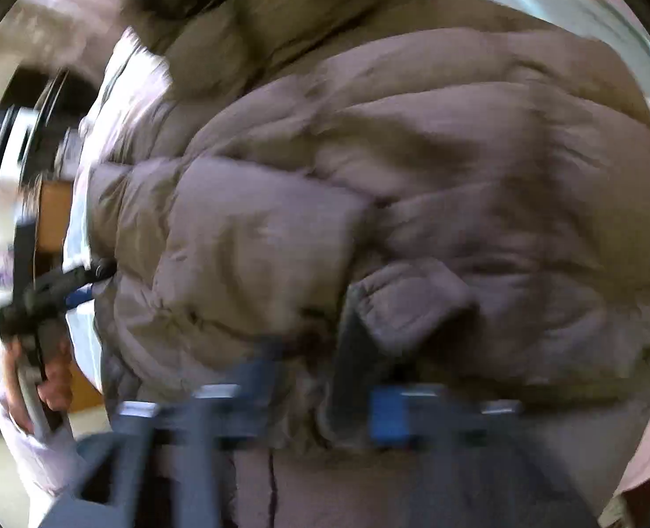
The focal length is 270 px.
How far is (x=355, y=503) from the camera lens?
0.126 m

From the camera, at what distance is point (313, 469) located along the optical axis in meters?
0.144

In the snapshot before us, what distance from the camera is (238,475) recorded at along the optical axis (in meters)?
0.161

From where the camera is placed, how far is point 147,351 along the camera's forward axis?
0.174 m

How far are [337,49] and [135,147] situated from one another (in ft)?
0.851

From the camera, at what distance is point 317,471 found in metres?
0.143

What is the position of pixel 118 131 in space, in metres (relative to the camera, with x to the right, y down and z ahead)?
(-0.349, -0.229, 0.321)

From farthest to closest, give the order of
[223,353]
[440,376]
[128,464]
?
[223,353] > [440,376] > [128,464]

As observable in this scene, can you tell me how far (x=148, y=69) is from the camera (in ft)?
0.990

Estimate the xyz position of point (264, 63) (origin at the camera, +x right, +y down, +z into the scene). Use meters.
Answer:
(-0.044, -0.152, 0.161)

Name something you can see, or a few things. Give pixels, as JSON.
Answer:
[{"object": "wooden board", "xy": [55, 212]}]

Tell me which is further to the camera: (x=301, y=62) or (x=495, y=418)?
(x=301, y=62)

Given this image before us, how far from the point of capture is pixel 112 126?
0.346 m

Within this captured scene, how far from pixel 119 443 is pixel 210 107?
0.798ft

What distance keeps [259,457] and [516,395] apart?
0.175m

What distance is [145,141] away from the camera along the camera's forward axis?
0.783 ft

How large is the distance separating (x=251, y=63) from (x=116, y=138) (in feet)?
1.134
